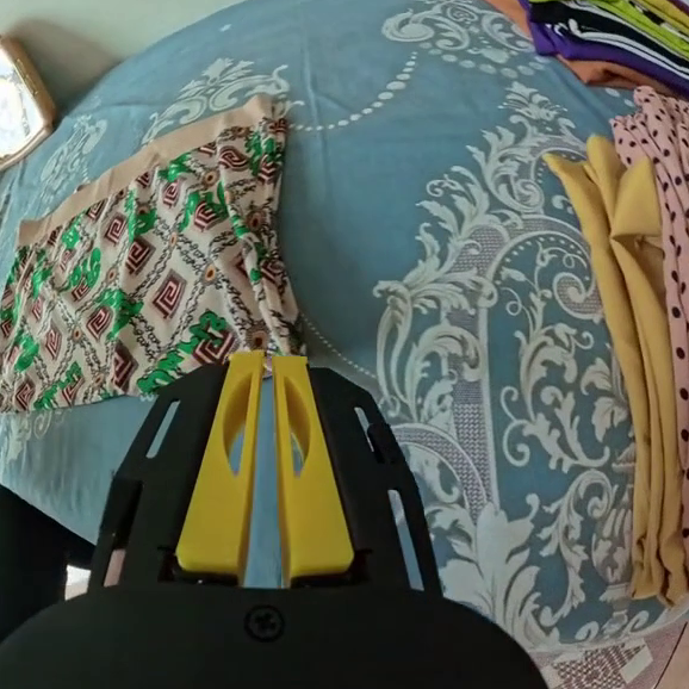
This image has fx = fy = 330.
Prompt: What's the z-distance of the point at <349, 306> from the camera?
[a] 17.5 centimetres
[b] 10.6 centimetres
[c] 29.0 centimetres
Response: c

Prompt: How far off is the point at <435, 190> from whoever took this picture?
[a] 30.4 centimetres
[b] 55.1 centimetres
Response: a

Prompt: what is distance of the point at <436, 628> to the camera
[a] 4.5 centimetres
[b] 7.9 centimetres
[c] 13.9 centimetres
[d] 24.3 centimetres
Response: a

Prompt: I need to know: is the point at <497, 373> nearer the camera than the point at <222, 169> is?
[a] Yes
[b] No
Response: a

